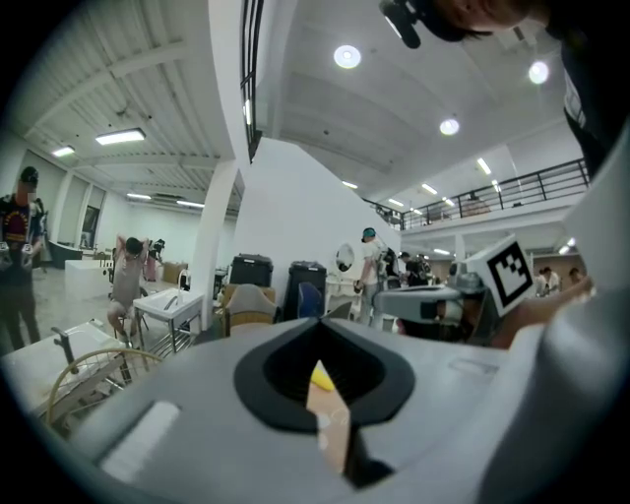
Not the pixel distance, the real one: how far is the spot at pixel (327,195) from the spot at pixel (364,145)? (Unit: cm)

They're about 379.3 cm apart.

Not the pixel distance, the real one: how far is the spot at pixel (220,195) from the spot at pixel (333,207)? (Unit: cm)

They're about 219.8 cm apart.

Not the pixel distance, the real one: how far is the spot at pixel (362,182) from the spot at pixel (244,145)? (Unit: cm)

They're about 689.5 cm apart.

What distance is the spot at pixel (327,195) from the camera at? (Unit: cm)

Somewhere near 313.8 cm.

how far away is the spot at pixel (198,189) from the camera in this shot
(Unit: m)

About 3.242 m.

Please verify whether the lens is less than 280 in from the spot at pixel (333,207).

yep

